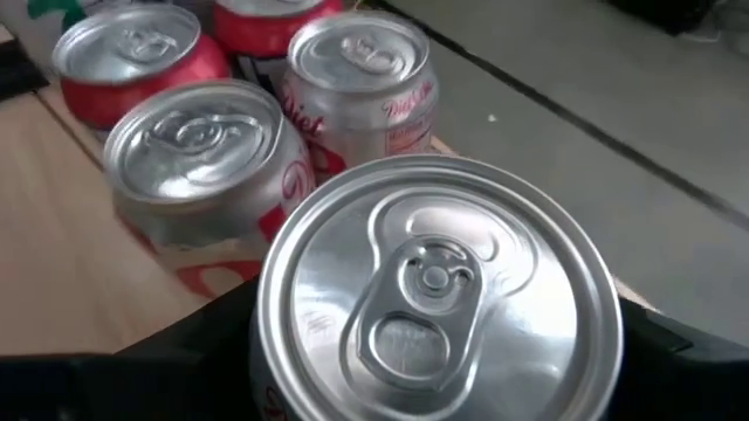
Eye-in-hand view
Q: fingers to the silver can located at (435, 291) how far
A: About 46 millimetres from the silver can located at (435, 291).
